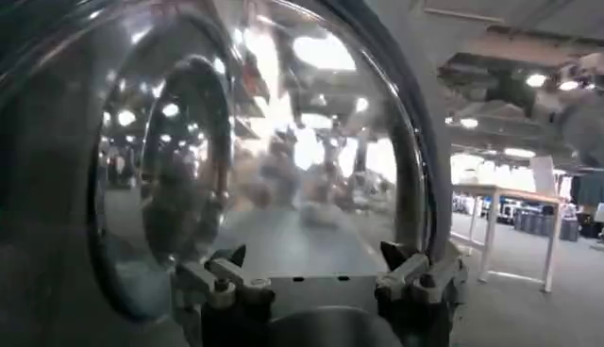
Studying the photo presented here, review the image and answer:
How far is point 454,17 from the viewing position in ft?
15.444

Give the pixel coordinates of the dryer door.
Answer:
[284, 141]
